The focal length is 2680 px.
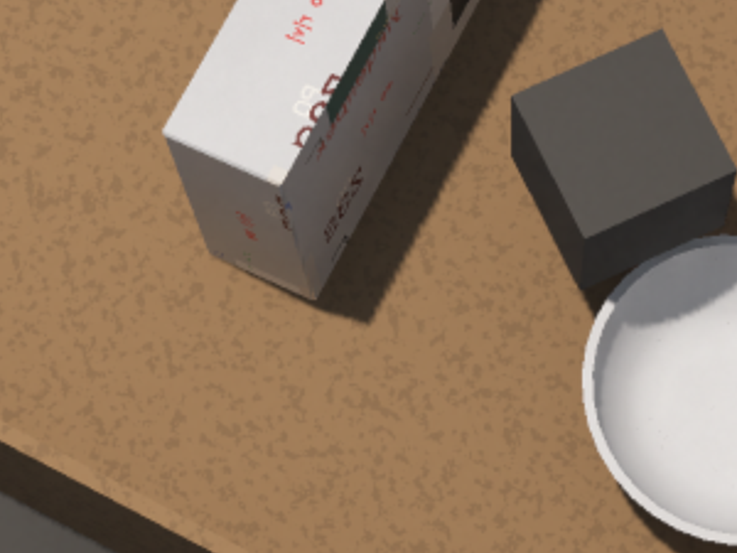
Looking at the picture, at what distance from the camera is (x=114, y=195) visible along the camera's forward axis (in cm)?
82.2

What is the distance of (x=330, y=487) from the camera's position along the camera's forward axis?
0.803m

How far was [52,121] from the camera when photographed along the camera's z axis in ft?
2.714

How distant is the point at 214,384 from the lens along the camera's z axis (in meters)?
0.809

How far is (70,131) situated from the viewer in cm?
82.7

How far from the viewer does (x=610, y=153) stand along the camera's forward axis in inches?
29.94

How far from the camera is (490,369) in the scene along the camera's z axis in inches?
32.20
